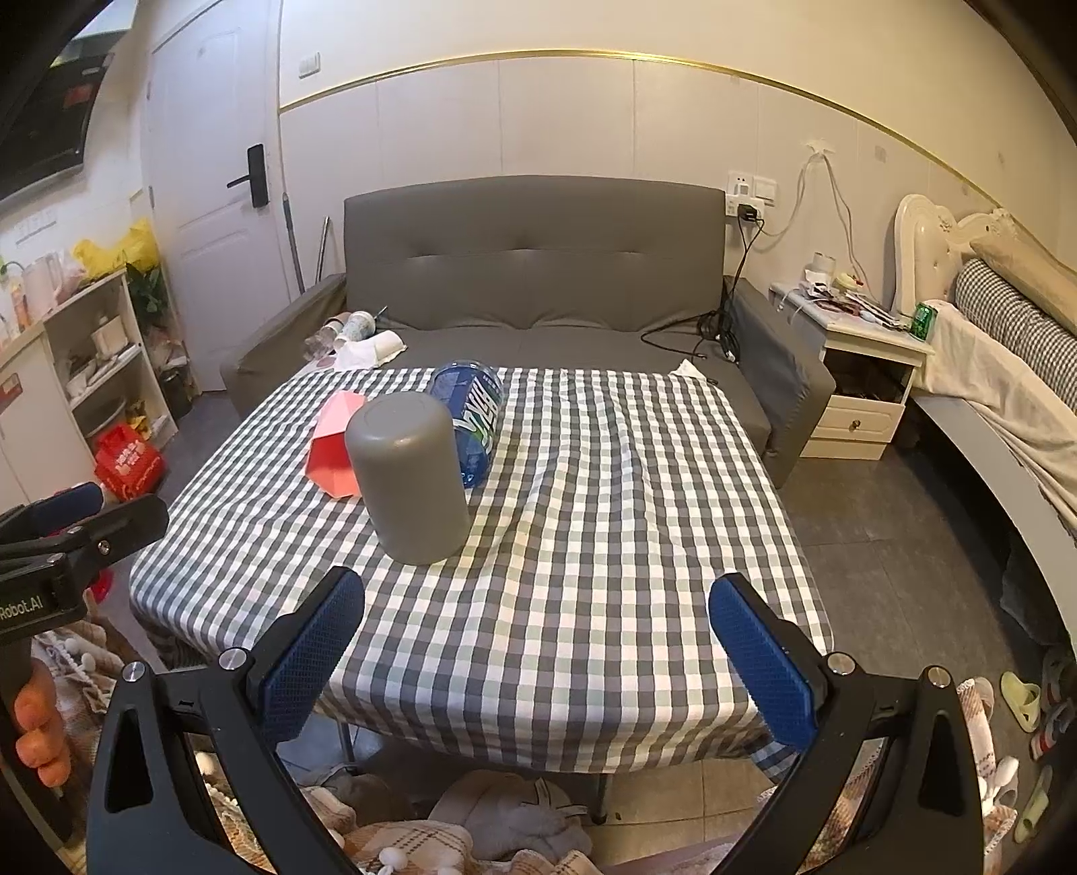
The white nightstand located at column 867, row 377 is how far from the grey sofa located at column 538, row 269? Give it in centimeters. 119.8 cm
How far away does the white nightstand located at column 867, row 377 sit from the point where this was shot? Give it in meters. 1.118 m
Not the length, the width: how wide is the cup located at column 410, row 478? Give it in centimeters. 6.4 cm
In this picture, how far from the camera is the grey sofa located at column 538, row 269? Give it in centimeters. 109.3 cm
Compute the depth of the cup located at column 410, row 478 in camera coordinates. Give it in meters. 0.232 m
